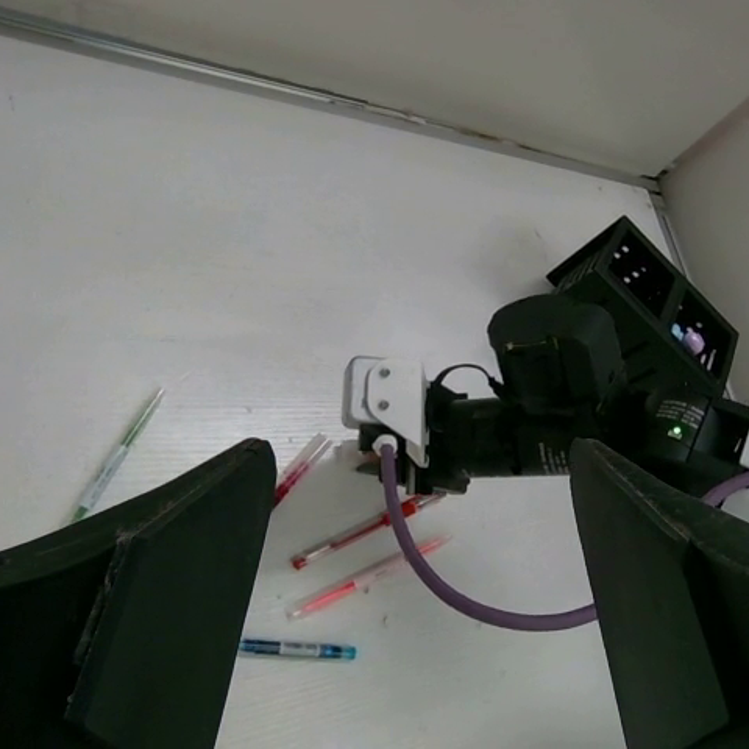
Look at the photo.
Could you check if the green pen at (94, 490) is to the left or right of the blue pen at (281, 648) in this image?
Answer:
Left.
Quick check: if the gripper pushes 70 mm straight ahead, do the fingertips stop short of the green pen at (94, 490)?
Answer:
Yes.
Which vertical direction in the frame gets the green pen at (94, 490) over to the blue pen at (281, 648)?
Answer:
Down.
